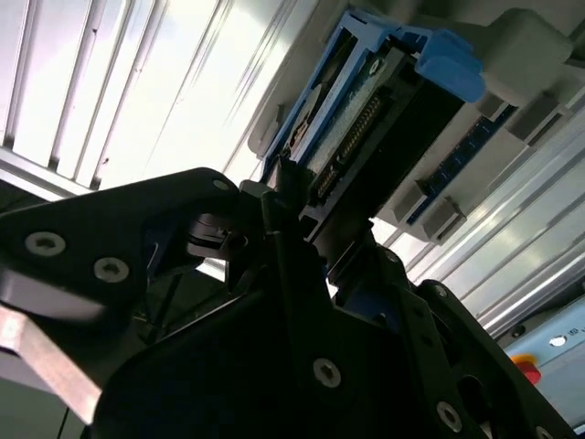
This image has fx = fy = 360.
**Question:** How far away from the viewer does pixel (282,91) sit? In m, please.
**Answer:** That's 0.291m.

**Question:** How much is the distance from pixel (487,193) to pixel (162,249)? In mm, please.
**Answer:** Looks like 332mm.

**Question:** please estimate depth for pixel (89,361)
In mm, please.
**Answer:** About 62mm.

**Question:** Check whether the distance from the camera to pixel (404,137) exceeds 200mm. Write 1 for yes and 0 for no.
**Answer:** 0

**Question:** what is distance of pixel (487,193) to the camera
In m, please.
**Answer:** 0.341m.

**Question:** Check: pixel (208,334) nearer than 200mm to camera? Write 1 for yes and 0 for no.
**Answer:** 1

